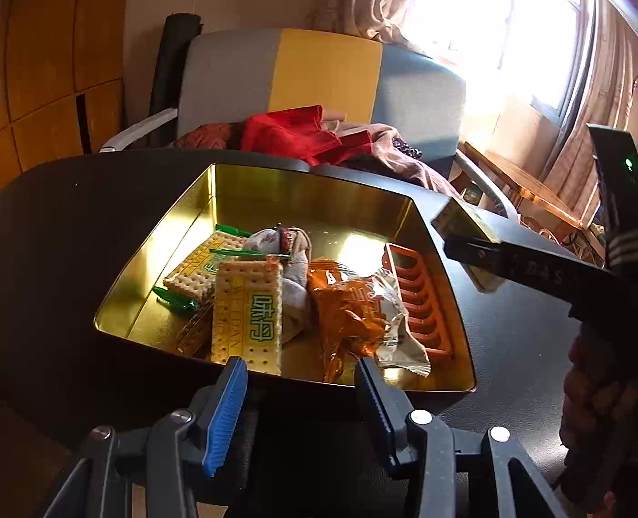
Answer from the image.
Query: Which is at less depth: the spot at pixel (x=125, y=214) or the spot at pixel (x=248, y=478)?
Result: Looks like the spot at pixel (x=248, y=478).
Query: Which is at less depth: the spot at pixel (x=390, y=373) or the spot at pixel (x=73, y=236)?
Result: Looks like the spot at pixel (x=390, y=373).
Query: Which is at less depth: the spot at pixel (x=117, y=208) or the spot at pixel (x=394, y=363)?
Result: Looks like the spot at pixel (x=394, y=363).
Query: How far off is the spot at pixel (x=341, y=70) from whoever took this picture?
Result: 861 mm.
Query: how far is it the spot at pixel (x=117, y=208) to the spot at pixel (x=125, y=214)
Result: approx 31 mm
